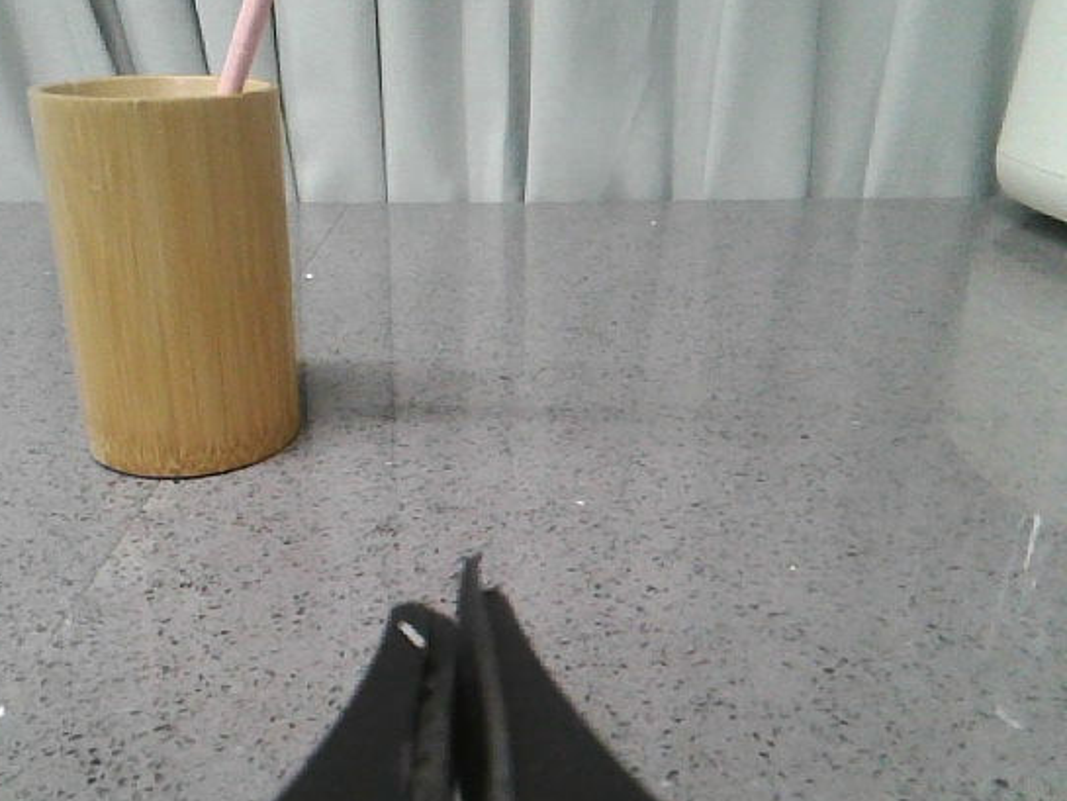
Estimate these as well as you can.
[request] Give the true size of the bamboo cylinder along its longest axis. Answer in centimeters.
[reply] Roughly 15 cm.
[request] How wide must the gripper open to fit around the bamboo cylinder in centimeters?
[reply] Roughly 8 cm.
